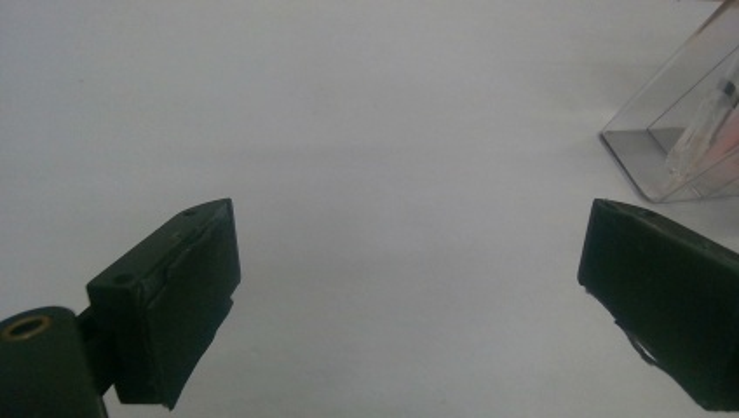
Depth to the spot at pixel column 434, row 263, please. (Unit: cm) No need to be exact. 17 cm
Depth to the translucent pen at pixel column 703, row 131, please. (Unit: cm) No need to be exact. 20 cm
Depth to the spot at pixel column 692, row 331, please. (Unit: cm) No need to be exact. 7 cm
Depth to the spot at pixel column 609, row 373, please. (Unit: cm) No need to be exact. 16 cm
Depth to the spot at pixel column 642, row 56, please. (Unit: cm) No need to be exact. 32 cm
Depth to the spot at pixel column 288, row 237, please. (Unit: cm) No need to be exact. 17 cm
